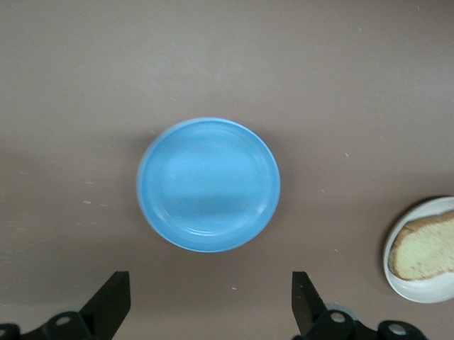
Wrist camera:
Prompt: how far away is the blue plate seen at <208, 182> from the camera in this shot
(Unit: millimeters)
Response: approximately 405 mm

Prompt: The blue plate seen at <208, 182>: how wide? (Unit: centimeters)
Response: approximately 20.3 cm

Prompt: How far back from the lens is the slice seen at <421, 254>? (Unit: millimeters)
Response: approximately 462 mm

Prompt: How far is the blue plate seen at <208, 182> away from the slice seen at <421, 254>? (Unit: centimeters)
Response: approximately 38.2 cm

